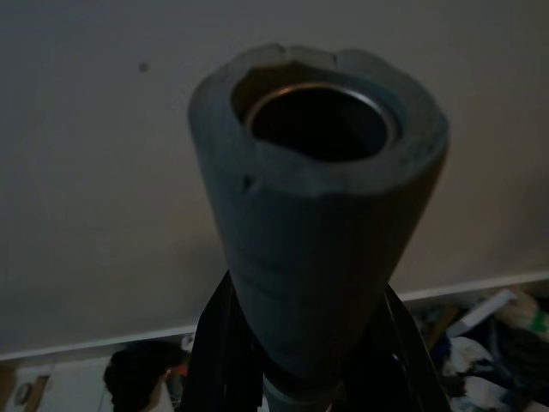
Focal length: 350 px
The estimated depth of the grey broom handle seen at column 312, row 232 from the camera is 4.6cm.
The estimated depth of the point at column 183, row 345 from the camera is 77.4cm.
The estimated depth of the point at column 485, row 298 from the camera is 65.2cm.
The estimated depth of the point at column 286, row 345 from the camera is 6.1cm.
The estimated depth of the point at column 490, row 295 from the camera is 64.9cm.
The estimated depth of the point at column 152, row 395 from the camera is 76.0cm.
